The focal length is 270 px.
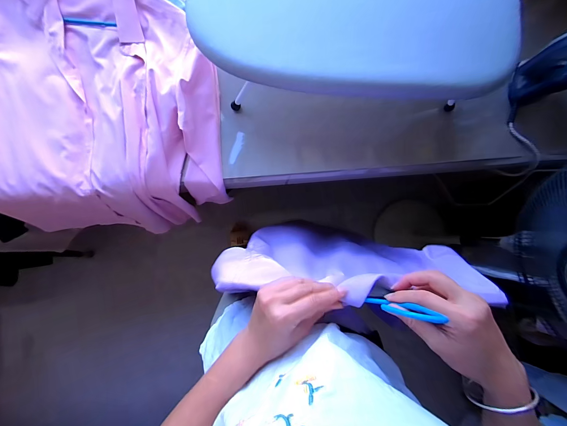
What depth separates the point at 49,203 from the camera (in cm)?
59.1

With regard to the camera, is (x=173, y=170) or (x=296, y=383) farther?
(x=173, y=170)

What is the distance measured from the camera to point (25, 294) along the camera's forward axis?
63.53 inches

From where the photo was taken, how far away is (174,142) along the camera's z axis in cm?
57.3

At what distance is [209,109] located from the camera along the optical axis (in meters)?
0.592

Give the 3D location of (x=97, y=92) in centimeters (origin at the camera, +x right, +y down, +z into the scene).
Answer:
(-39.6, -25.6, 57.8)

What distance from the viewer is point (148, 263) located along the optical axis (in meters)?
1.361

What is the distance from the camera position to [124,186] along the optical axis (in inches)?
22.78

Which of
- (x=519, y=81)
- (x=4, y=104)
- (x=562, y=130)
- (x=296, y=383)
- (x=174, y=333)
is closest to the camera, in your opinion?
(x=296, y=383)

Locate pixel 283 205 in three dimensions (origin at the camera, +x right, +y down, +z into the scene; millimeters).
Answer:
(-1, -38, 1472)

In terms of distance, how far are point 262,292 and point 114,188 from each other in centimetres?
44.7

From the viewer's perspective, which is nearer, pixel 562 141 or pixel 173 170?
pixel 173 170

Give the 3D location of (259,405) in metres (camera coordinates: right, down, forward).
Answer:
(-0.021, 0.166, 0.235)

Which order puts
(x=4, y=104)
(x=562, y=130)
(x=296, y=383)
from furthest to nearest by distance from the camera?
(x=562, y=130)
(x=4, y=104)
(x=296, y=383)

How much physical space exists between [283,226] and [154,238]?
0.863 m

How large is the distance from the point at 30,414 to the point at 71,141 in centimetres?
155.0

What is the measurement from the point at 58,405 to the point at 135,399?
422 mm

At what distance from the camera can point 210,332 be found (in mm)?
500

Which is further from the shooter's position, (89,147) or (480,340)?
(89,147)

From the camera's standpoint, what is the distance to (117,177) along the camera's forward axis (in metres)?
0.573

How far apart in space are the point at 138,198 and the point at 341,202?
1.029m

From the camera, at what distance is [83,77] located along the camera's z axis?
1.908ft

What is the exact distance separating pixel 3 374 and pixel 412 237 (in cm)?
237.1
